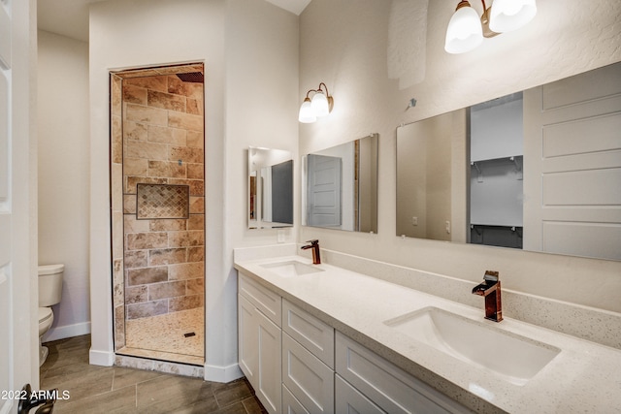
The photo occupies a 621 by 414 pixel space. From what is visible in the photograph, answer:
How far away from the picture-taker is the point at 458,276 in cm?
124

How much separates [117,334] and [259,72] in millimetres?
2428

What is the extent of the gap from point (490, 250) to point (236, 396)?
6.00 feet

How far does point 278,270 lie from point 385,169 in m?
1.08

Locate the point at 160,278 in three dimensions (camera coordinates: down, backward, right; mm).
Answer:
(802, -3086, -1674)

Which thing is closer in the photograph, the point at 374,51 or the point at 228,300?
the point at 374,51

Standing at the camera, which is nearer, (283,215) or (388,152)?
(388,152)

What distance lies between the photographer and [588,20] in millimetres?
893

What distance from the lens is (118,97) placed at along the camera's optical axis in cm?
225

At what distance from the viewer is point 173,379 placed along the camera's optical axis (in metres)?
2.08

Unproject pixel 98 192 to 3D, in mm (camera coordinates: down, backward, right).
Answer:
(-115, -2186, -1677)

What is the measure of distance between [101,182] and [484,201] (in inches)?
102

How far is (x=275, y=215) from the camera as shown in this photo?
226 cm

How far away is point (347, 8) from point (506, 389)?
2148 mm

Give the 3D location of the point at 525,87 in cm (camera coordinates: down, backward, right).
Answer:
(-45, -104, 80)

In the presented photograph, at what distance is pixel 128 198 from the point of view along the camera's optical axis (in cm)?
291

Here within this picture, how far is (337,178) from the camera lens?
6.44 ft

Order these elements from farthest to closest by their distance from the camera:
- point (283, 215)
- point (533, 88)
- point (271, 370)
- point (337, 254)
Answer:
point (283, 215)
point (337, 254)
point (271, 370)
point (533, 88)

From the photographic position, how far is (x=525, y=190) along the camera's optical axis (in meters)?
1.02

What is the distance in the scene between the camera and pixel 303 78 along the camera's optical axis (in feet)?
7.68

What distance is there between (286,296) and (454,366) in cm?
81

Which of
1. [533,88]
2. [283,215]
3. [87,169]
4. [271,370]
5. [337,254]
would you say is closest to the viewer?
[533,88]

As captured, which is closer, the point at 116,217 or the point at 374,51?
the point at 374,51
